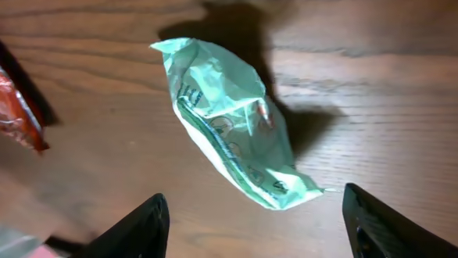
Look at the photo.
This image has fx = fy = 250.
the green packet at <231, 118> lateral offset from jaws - 8mm left
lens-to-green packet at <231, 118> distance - 126mm
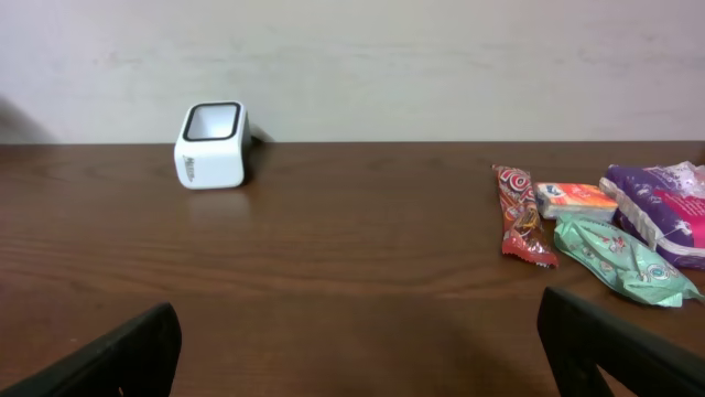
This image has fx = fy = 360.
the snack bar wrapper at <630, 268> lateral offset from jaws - 236mm right
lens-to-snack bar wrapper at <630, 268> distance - 298mm
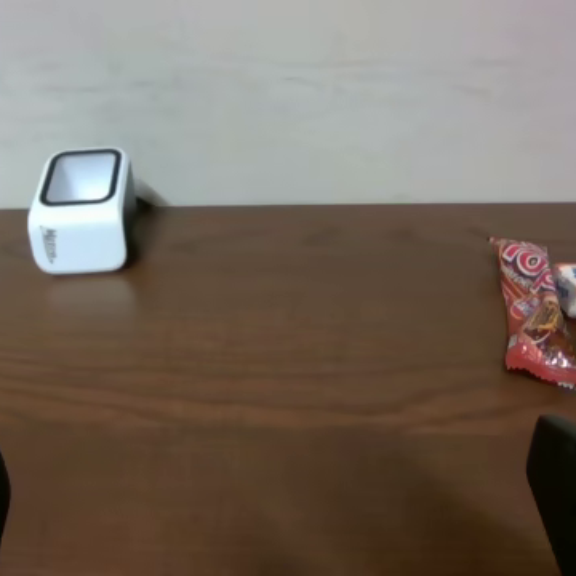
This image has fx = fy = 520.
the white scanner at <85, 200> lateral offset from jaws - 156mm left
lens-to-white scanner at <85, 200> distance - 476mm
